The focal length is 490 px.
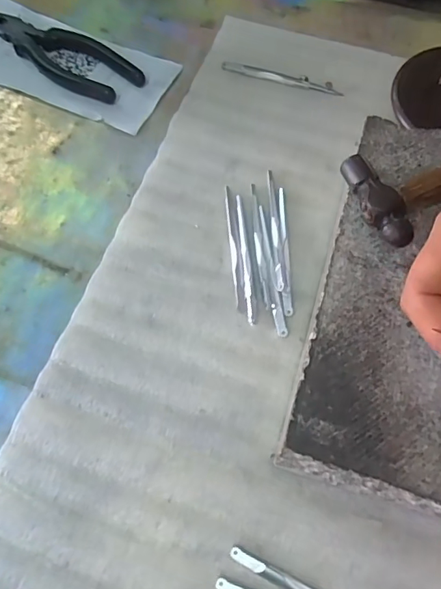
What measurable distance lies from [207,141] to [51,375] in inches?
8.19

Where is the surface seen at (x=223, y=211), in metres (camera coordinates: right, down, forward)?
(0.003, -0.065, 0.374)

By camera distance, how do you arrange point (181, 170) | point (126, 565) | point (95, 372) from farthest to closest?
point (181, 170), point (95, 372), point (126, 565)

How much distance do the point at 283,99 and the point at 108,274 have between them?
208 millimetres

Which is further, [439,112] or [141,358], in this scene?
[439,112]

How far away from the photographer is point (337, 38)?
0.42m

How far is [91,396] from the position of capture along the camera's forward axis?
33.2cm

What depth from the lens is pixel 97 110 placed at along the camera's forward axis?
0.42 meters

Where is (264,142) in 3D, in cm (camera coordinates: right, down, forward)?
(3.6, -12.6, 39.2)

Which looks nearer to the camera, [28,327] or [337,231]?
[337,231]

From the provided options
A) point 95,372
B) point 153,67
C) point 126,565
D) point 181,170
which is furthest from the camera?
point 153,67

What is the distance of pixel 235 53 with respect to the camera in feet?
1.38

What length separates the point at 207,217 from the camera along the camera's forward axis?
372 mm

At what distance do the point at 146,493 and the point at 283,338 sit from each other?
4.94 inches

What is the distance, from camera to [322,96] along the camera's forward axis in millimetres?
403

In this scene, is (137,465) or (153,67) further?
(153,67)

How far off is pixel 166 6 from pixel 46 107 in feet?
0.51

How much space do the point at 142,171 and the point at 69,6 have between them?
219 mm

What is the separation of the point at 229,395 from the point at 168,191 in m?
0.16

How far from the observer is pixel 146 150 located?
396 mm

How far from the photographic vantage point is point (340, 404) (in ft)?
0.87

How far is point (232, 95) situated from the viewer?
409 millimetres

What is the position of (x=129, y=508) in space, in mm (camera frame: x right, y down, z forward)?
(-52, 124, 308)
